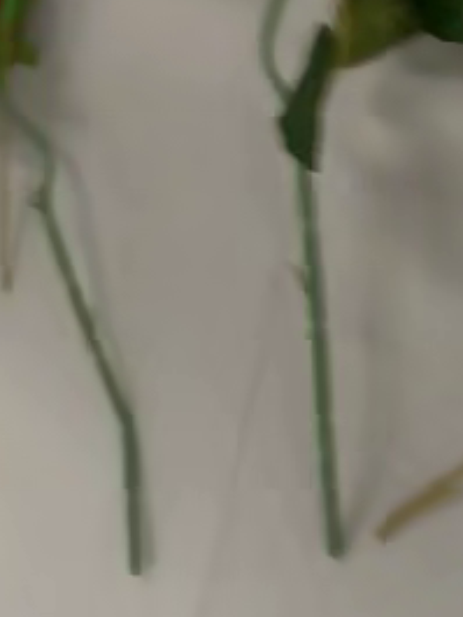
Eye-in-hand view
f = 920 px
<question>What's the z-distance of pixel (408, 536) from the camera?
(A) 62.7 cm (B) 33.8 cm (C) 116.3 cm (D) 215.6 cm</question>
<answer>(B) 33.8 cm</answer>
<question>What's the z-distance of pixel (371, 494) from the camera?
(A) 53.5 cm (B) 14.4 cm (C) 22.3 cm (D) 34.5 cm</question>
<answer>(D) 34.5 cm</answer>
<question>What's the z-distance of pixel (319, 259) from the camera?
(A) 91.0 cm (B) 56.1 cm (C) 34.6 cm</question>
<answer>(C) 34.6 cm</answer>
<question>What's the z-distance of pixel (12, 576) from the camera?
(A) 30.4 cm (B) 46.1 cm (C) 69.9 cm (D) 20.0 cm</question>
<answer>(B) 46.1 cm</answer>
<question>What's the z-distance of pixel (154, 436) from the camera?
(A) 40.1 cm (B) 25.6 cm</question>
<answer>(A) 40.1 cm</answer>
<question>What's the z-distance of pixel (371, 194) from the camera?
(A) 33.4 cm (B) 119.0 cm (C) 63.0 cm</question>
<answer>(A) 33.4 cm</answer>
